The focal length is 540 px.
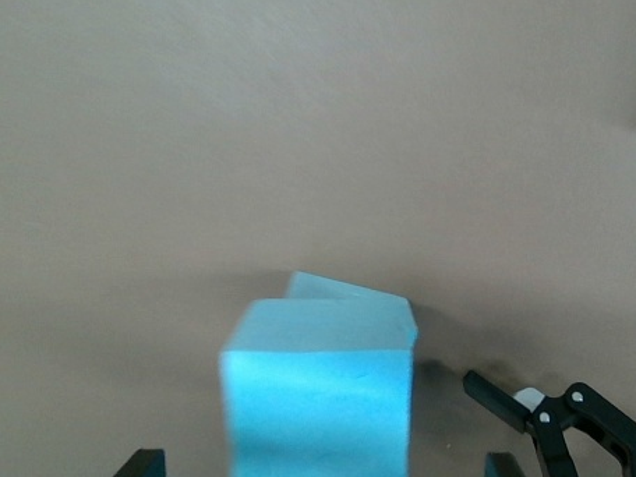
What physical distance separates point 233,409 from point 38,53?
21.6cm

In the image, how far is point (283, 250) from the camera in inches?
11.47

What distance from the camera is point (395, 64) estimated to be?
0.885ft

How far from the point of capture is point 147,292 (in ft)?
0.991

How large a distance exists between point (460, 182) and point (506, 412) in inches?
4.61

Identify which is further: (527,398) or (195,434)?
(195,434)

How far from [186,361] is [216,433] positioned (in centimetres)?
4.6

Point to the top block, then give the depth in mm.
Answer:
(318, 421), 171 mm

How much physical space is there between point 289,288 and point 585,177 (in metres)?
0.165

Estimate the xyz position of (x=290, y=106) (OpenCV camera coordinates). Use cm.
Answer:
(-1.3, -6.6, 27.8)

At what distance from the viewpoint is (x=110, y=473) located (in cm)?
32.4

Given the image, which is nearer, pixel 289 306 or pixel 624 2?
pixel 289 306

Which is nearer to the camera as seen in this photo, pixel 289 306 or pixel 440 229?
pixel 289 306

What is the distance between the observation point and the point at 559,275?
11.04 inches

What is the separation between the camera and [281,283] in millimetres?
295

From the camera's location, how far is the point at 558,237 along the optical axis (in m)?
0.277

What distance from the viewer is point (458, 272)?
28.5cm

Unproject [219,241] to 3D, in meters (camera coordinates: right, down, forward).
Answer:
(-0.052, 0.002, 0.294)
